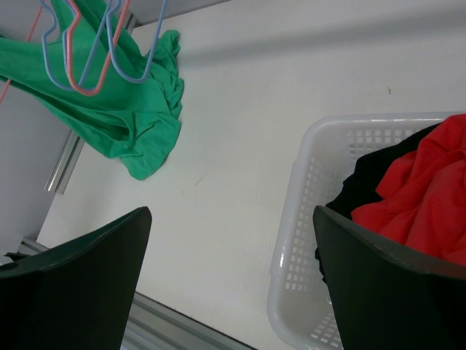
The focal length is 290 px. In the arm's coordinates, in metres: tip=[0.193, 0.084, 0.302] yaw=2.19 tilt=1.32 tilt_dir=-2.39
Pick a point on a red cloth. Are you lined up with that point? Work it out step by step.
Red cloth: at (421, 211)
Going straight down, the gripper lands at: (335, 265)
Gap right in the image ≈ 0.100 m
Gap up in the image ≈ 0.027 m
Image right, in the arm's axes = (cos(yaw), sin(yaw)) = (cos(2.19), sin(2.19)) = (-0.580, 0.814)
Image up, in the arm's axes = (-sin(yaw), cos(yaw)) = (-0.814, -0.580)
Move = gap right * image right + gap up * image up = 0.100 * (-0.580, 0.814) + 0.027 * (-0.814, -0.580) = (-0.080, 0.066) m
Target = tip + move = (0.193, 0.084) + (-0.080, 0.066) = (0.113, 0.150) m
Distance to move = sqrt((-0.080)^2 + 0.066^2) = 0.104 m
Lined up (within 0.02 m)? 0.104 >= 0.02, so no
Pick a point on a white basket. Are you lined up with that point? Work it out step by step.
White basket: at (300, 311)
Going straight down, the gripper lands at: (335, 265)
Gap right in the image ≈ -0.034 m
Gap up in the image ≈ -0.056 m
Image right, in the arm's axes = (cos(yaw), sin(yaw)) = (cos(2.19), sin(2.19)) = (-0.580, 0.814)
Image up, in the arm's axes = (-sin(yaw), cos(yaw)) = (-0.814, -0.580)
Move = gap right * image right + gap up * image up = -0.034 * (-0.580, 0.814) + (-0.056) * (-0.814, -0.580) = (0.065, 0.005) m
Target = tip + move = (0.193, 0.084) + (0.065, 0.005) = (0.258, 0.089) m
Distance to move = sqrt(0.065^2 + 0.005^2) = 0.065 m
Lined up (within 0.02 m)? 0.065 >= 0.02, so no
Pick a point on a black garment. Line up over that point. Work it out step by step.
Black garment: at (358, 192)
Going straight down, the gripper lands at: (335, 265)
Gap right in the image ≈ 0.049 m
Gap up in the image ≈ 0.077 m
Image right, in the arm's axes = (cos(yaw), sin(yaw)) = (cos(2.19), sin(2.19)) = (-0.580, 0.814)
Image up, in the arm's axes = (-sin(yaw), cos(yaw)) = (-0.814, -0.580)
Move = gap right * image right + gap up * image up = 0.049 * (-0.580, 0.814) + 0.077 * (-0.814, -0.580) = (-0.091, -0.005) m
Target = tip + move = (0.193, 0.084) + (-0.091, -0.005) = (0.102, 0.079) m
Distance to move = sqrt((-0.091)^2 + (-0.005)^2) = 0.091 m
Lined up to begin with (within 0.02 m)? 0.091 >= 0.02, so no
